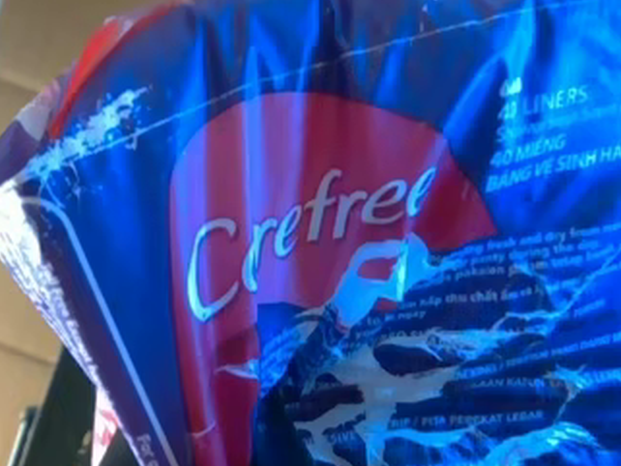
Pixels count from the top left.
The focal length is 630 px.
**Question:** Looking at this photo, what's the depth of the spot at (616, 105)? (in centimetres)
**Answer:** 9.1 centimetres.

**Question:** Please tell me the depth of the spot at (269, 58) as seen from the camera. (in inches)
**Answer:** 2.8 inches.

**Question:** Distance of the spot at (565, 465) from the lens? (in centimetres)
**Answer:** 11.0 centimetres.

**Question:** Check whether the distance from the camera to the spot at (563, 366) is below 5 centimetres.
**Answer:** No.

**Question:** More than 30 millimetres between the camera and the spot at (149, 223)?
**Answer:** Yes.

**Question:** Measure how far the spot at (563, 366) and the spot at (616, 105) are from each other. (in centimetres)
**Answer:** 3.9 centimetres.

